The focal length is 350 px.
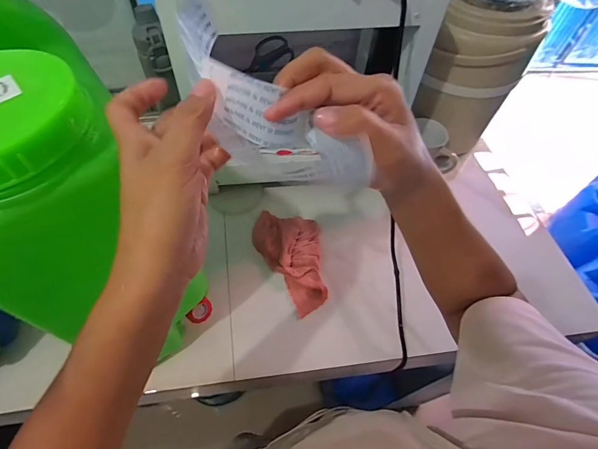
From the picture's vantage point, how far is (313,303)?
0.572 meters

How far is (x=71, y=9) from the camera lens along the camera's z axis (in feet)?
1.981

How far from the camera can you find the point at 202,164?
245 mm

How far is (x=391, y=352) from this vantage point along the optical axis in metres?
0.543

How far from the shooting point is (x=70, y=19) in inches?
24.24

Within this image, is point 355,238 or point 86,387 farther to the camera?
point 355,238

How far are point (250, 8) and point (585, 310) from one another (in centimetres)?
70.8

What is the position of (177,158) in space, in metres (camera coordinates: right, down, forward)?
(-0.065, -0.035, 0.179)

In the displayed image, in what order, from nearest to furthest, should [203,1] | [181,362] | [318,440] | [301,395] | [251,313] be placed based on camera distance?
1. [203,1]
2. [318,440]
3. [181,362]
4. [251,313]
5. [301,395]

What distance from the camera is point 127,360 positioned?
0.625 feet

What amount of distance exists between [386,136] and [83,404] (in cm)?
23.4

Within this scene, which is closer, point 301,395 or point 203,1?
point 203,1

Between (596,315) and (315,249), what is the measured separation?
0.476m

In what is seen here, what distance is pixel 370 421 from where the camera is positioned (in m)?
0.326

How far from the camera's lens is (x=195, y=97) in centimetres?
19.5

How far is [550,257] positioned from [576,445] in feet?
1.785

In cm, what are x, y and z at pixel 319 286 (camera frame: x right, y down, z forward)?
(3.2, 10.3, 58.1)

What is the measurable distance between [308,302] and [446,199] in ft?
1.127

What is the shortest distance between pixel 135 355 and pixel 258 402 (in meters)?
1.159

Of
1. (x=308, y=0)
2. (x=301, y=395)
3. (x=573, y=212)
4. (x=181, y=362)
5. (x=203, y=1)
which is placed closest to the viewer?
(x=203, y=1)

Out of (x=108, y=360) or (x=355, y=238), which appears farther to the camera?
(x=355, y=238)

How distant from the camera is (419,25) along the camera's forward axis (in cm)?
45.9

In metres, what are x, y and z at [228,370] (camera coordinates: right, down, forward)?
(-0.107, 0.217, 0.508)
